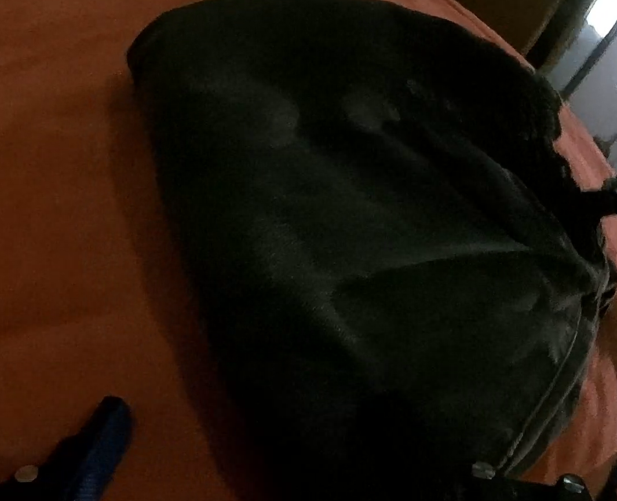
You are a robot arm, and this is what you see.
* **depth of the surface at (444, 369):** 122 millimetres
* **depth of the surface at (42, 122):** 146 millimetres
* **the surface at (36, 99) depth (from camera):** 152 millimetres
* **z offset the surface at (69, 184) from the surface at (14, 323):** 34 millimetres
